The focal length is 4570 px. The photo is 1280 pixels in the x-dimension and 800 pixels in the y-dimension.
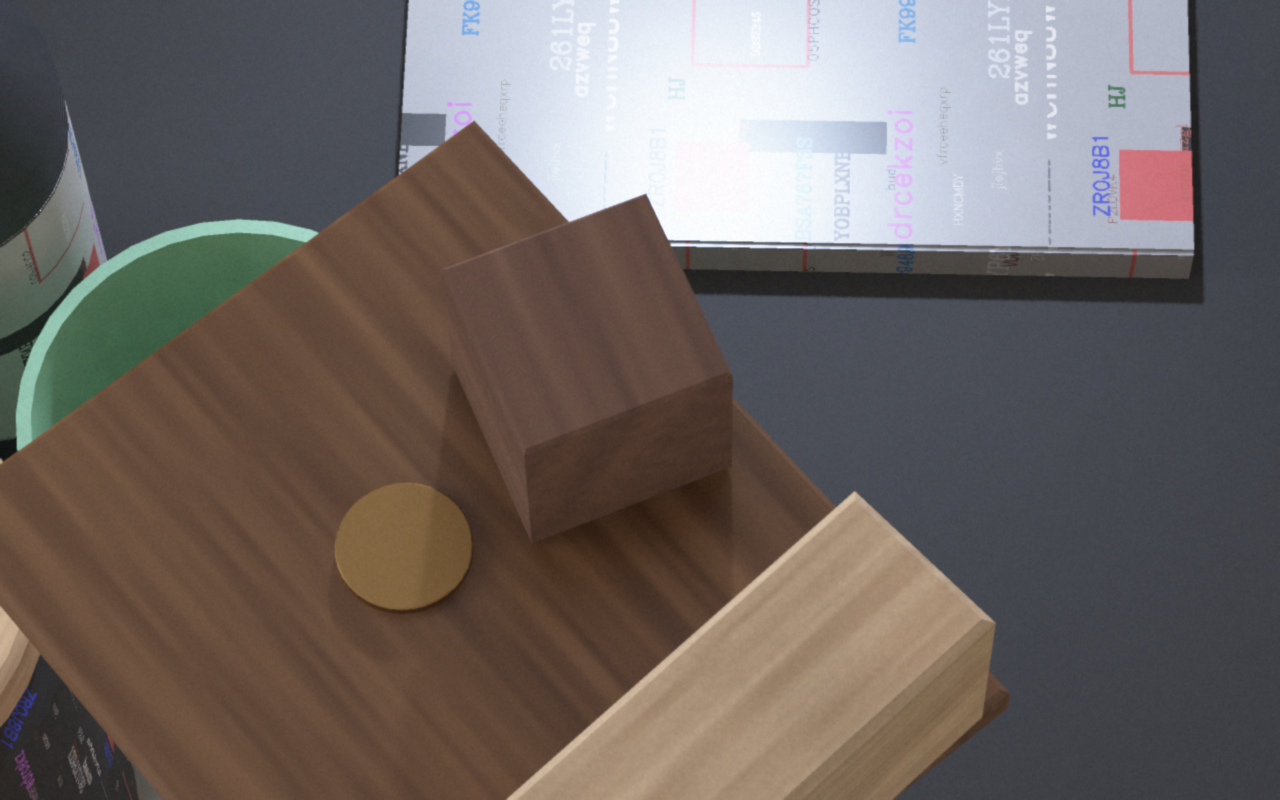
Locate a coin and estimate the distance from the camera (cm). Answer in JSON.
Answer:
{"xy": [404, 548], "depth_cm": 66.8}

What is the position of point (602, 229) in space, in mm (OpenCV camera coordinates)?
(-5, -24, 657)

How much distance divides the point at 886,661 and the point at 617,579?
6.0 centimetres

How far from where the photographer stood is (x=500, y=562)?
26.35 inches

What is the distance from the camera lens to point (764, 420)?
101.0 cm

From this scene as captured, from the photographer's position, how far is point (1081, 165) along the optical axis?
1022mm

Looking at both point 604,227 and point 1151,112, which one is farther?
point 1151,112

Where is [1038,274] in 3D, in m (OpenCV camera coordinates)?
(0.089, -0.028, 1.024)

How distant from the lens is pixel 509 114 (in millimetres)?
1030

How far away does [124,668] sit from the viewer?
0.663 metres

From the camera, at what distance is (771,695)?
0.619m

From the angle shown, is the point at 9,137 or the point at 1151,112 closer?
the point at 9,137

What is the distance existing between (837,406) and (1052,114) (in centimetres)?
8.4

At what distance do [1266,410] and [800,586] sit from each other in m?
0.401

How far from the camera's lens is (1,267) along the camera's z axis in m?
0.928

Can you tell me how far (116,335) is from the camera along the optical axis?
3.136ft

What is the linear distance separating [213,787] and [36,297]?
31.0 centimetres

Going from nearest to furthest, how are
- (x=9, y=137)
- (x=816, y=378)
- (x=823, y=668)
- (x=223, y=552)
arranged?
1. (x=823, y=668)
2. (x=223, y=552)
3. (x=9, y=137)
4. (x=816, y=378)
